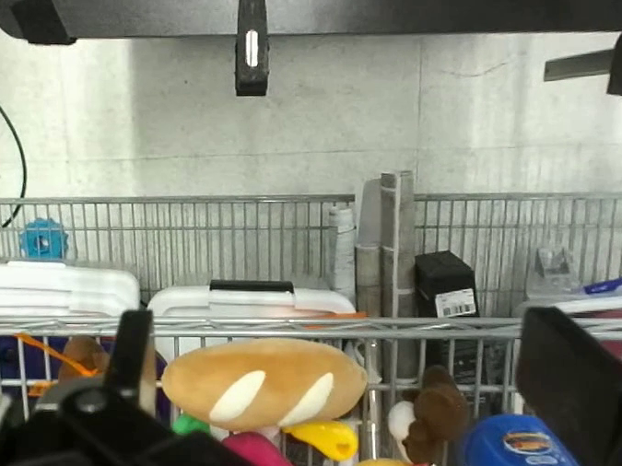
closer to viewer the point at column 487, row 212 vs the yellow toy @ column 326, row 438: yellow toy @ column 326, row 438
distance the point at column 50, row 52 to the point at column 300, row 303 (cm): 62
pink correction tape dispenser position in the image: not found
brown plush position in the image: column 437, row 411
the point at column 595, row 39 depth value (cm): 120
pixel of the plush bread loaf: column 266, row 383
